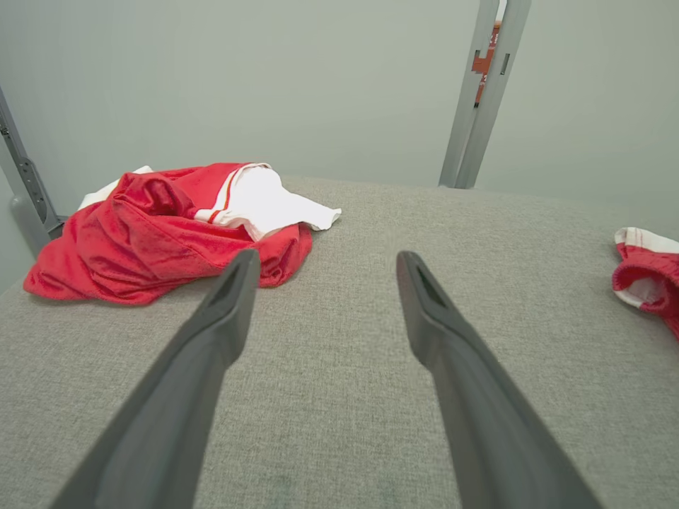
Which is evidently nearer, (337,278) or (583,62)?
(337,278)

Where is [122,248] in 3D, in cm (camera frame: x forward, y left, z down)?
(23.1, 15.2, -0.4)

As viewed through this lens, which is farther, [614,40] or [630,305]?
[614,40]

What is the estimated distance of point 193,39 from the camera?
0.60 meters

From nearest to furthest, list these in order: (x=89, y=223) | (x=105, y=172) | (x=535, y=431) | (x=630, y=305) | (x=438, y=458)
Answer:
1. (x=535, y=431)
2. (x=438, y=458)
3. (x=89, y=223)
4. (x=630, y=305)
5. (x=105, y=172)

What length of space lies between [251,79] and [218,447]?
0.65 metres

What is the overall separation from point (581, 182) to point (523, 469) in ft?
2.78

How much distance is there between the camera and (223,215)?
0.27 metres

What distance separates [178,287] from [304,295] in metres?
0.10

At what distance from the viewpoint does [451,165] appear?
28.66 inches

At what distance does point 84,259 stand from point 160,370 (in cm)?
22.7

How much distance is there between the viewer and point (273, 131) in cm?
69.6

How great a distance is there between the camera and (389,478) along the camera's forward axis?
168 millimetres

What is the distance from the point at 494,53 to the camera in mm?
606

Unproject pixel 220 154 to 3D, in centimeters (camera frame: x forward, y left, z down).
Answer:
(72.8, 25.9, -21.8)

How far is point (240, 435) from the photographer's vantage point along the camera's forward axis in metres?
0.18

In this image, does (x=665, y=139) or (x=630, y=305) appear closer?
(x=630, y=305)

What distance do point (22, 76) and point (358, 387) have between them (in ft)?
3.02

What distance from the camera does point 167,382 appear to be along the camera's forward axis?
6.3cm

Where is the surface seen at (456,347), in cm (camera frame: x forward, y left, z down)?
(7.4, -2.4, 1.9)

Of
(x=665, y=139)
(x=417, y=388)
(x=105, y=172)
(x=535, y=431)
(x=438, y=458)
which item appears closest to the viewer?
(x=535, y=431)

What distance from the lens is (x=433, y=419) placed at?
19.0 centimetres

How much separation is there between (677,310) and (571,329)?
0.234 feet
